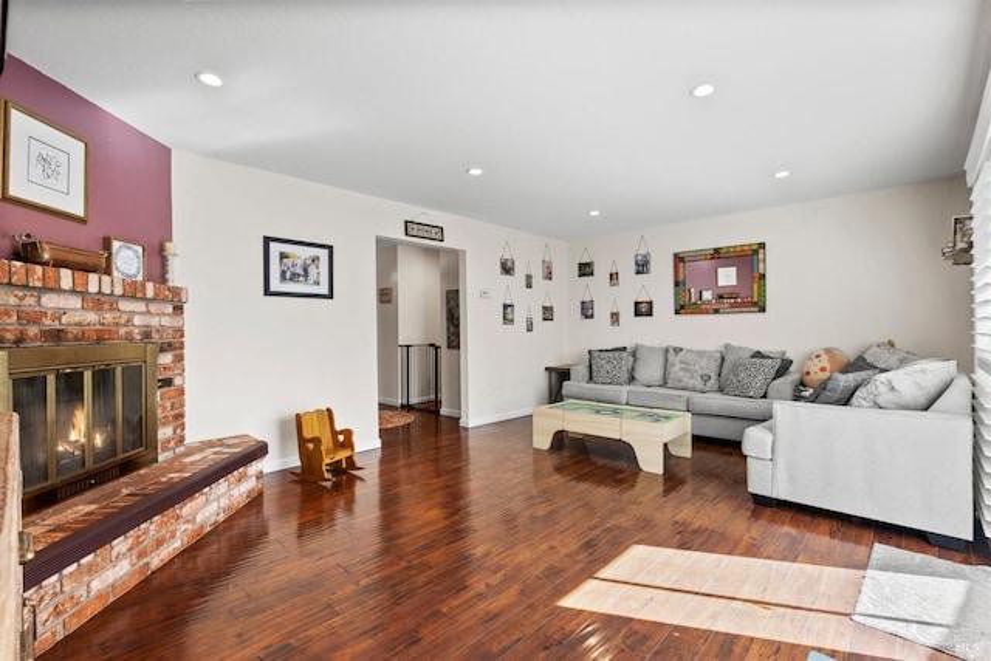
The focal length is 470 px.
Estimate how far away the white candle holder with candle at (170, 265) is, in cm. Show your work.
Opposite edges: (169, 240), (169, 284)
True span ≈ 30.1 cm
Apparent span = 284 − 240 = 44 px
Distance = focal length × true span ÷ apparent span = 470 × 30.1 ÷ 44 = 321.5 cm
